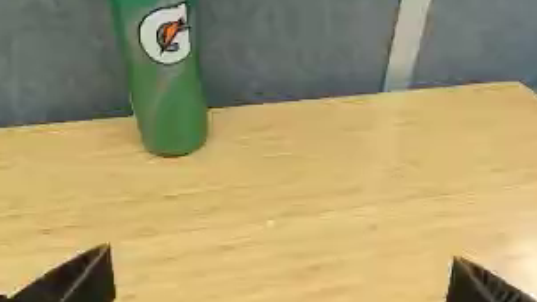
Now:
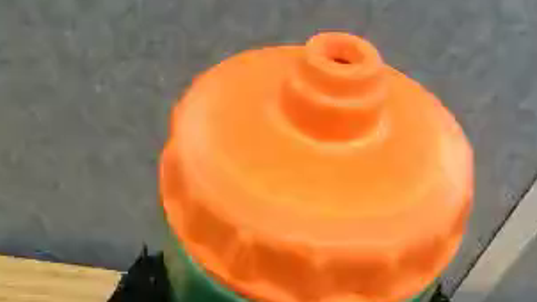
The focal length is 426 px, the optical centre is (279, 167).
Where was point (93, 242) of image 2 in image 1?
[60, 102]
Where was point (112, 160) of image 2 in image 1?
[54, 3]
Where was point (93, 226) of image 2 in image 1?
[55, 83]
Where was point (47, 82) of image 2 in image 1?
out of view
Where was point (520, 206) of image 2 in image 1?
out of view
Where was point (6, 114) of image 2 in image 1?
out of view
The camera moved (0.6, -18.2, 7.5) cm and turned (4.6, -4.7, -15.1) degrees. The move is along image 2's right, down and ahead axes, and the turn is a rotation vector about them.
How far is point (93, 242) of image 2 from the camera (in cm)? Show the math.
Same point in image 1: (60, 102)
Lens distortion: small
Without the rotation = (60, 102) rotated by (-4.6, 4.7, 15.1) degrees = (123, 90)
Shift in y = 90 - 242 = -152 px
Pixels from centre = 90 - 167 = -77 px
Depth = (focal length × move down - pixels from centre × move ahead) / shift = (426 × (-18.2) - (-77) × 7.5) / (-152) = (-7753.2 - (-577.5)) / (-152) = -7175.7 / (-152) = 47.2 cm
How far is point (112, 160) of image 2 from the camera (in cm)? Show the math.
Same point in image 1: (54, 3)
Lens distortion: small
Without the rotation = (54, 3) rotated by (-4.6, 4.7, 15.1) degrees = (145, 1)
Shift in y = 1 - 160 = -159 px
Pixels from centre = 1 - 167 = -166 px
Depth = (focal length × move down - pixels from centre × move ahead) / shift = (426 × (-18.2) - (-166) × 7.5) / (-159) = (-7753.2 - (-1245)) / (-159) = -6508.2 / (-159) = 40.9 cm
